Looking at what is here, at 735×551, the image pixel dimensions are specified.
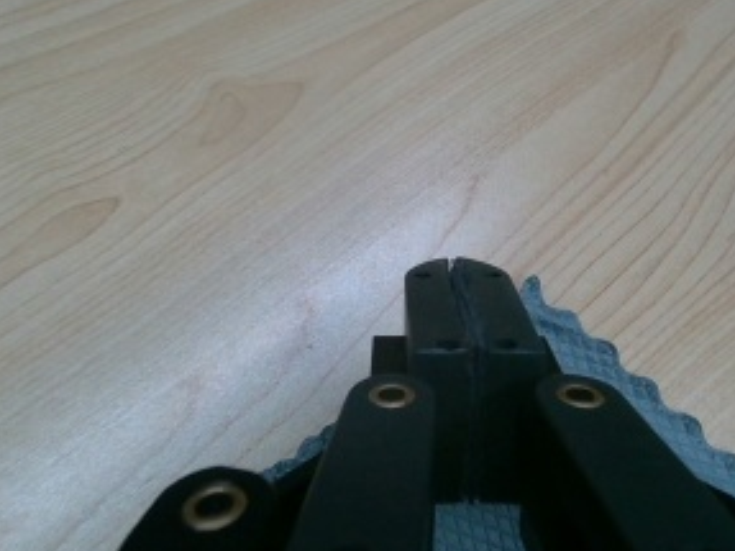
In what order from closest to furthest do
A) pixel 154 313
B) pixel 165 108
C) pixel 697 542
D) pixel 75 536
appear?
pixel 697 542, pixel 75 536, pixel 154 313, pixel 165 108

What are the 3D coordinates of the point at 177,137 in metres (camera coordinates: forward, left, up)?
(0.169, 0.056, 0.041)

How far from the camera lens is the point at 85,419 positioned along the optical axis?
13.1 centimetres

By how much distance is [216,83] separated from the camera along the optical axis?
0.588ft

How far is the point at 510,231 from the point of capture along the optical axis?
16.1 centimetres

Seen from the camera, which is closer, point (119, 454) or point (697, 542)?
point (697, 542)

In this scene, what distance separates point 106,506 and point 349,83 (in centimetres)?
13.8

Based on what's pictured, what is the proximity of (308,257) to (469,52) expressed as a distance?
99 millimetres

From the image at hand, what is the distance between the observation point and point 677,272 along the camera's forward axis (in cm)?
15.8

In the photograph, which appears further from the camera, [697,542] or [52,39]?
[52,39]

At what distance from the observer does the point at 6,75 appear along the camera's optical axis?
0.575ft

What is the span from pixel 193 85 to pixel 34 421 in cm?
10.7

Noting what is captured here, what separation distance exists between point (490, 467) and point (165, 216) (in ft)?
0.374

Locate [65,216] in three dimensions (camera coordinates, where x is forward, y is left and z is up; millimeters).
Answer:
(154, 81, 16)

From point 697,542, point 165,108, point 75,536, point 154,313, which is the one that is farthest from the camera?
point 165,108

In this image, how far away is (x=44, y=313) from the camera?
5.57 inches

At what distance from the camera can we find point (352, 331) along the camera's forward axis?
144 millimetres

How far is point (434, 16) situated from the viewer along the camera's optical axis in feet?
0.658

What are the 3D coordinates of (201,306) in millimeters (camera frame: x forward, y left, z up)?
(145, 42, -8)

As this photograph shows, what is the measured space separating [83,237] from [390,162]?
8.8 centimetres

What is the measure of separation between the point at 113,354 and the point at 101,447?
22mm

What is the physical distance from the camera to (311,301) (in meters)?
0.147

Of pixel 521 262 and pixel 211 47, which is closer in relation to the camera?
pixel 521 262
